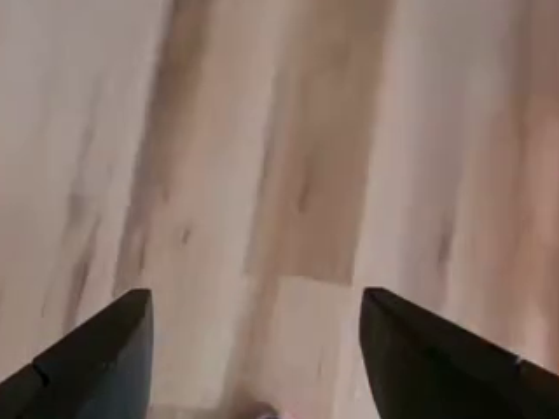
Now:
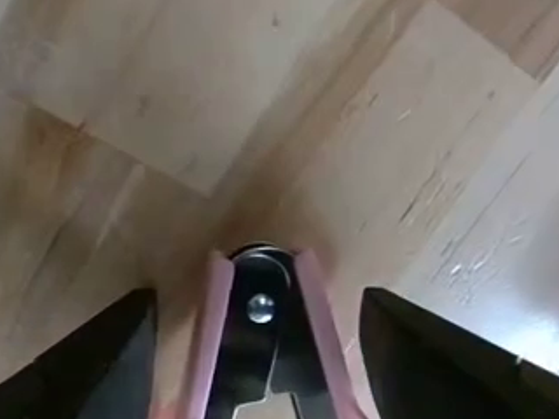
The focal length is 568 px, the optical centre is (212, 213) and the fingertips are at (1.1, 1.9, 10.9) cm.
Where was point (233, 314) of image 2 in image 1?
out of view
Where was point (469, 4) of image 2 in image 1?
[299, 269]
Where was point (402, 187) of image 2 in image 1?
[309, 366]
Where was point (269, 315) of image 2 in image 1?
out of view
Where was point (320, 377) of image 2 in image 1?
out of view
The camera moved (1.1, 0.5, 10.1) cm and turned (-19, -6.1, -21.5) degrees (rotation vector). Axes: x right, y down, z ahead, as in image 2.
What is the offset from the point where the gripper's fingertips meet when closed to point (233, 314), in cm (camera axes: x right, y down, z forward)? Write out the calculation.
Match in image 1: out of view, so can't triangulate
Estimated depth ≈ 10.0 cm
Right of the camera = (x - centre x) × depth / focal length = (233 - 212) × 10.0 / 568 = 0.4 cm
Down from the camera = (y - centre y) × depth / focal length = (314 - 213) × 10.0 / 568 = 1.8 cm
Offset = (right, down, depth) - fingertips = (0.4, 1.8, 10.0) - (1.1, 1.9, 10.9) = (-0.7, -0.1, -0.9) cm
Is that point where the fingertips would close? yes
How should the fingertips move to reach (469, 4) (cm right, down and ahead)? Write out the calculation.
Match in image 1: (299, 269)
Lens distortion: small
With the camera's turn undone = (299, 269) rotated by (19, 6.1, 21.5) degrees = (371, 123)
Shift in y = 123 - 4 = 119 px
Pixels from centre = 123 - 213 = -90 px
Depth = (focal length × move down - pixels from centre × move ahead) / shift = (568 × 0.5 - (-90) × 10.1) / 119 = (284 - (-909)) / 119 = 1193 / 119 = 10.0 cm
Right of the camera = (x - centre x) × depth / focal length = (469 - 212) × 10.0 / 568 = 4.5 cm
Down from the camera = (y - centre y) × depth / focal length = (4 - 213) × 10.0 / 568 = -3.7 cm
Offset = (right, down, depth) - fingertips = (4.5, -3.7, 10.0) - (1.1, 1.9, 10.9) = (3.4, -5.6, -0.9) cm
Is that point where the fingertips would close? no
